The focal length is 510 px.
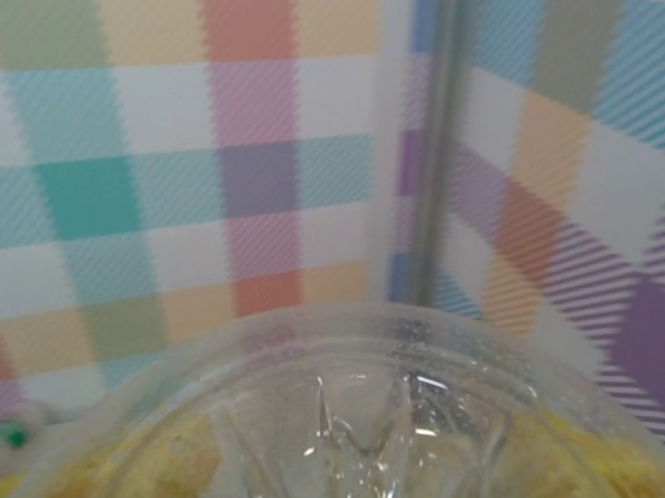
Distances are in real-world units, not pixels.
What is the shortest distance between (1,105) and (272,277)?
333 millimetres

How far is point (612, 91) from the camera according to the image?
0.371m

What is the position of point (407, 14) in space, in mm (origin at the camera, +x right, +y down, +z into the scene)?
(79, -245, 531)

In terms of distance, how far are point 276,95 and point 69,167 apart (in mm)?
217

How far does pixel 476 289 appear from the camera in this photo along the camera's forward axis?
1.975ft

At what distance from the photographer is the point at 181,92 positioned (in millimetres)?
505

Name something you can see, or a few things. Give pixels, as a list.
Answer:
- clear bottle (357, 455)

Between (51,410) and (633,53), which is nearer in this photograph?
(633,53)

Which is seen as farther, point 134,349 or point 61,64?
point 134,349

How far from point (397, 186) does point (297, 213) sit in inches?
5.15

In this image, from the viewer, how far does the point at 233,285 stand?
2.108 ft

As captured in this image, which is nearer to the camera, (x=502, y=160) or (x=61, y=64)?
(x=61, y=64)

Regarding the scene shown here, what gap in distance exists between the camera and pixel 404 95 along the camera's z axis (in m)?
0.578

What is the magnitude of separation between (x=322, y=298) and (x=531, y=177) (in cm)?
32.8

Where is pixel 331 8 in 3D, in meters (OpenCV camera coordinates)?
(-0.001, -0.239, 0.505)

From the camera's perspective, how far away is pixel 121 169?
526mm

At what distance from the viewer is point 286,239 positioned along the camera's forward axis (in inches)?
24.86

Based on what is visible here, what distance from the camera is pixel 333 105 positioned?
1.836 feet
